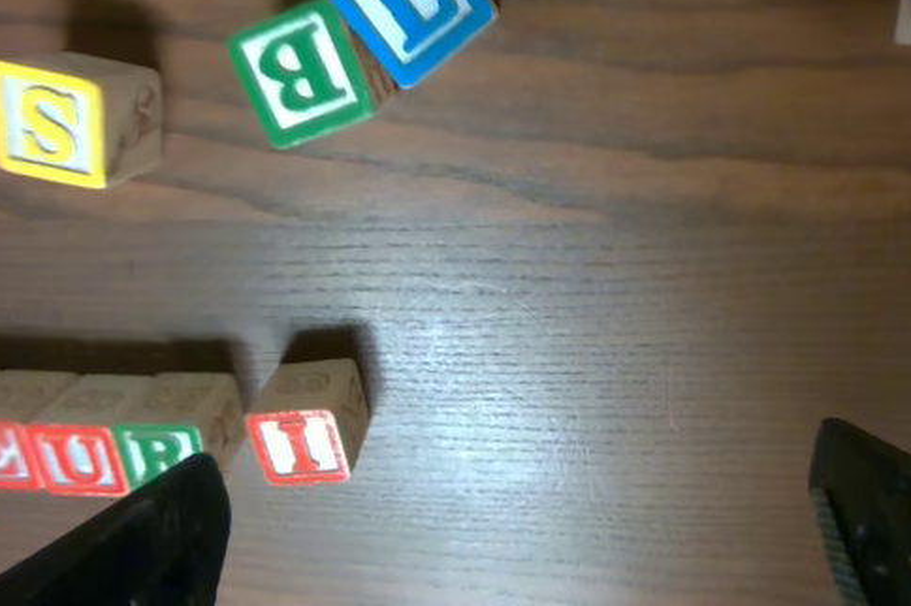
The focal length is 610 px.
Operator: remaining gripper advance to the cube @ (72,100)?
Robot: Roughly 8.9 cm.
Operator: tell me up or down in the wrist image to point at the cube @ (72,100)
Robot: Head up to aim at the cube @ (72,100).
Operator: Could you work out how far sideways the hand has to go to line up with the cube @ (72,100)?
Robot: 11.2 cm left or so.
